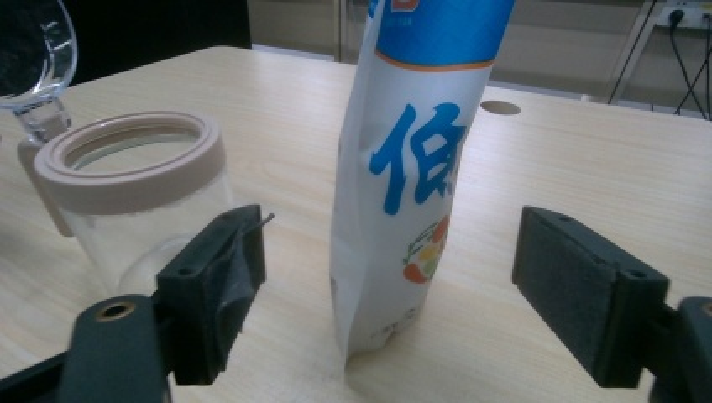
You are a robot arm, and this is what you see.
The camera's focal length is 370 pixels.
<question>The pouch at (403,183) or point (538,101): which one is farther away from the camera?</question>
<answer>point (538,101)</answer>
<question>Give me the range from the camera to the jar at (126,193). Measure in millimetres. Digits only.</question>
<answer>149</answer>
<question>I'd like the distance from the camera to point (578,37). Measure in millimetres. Digits only.</question>
<answer>1349</answer>
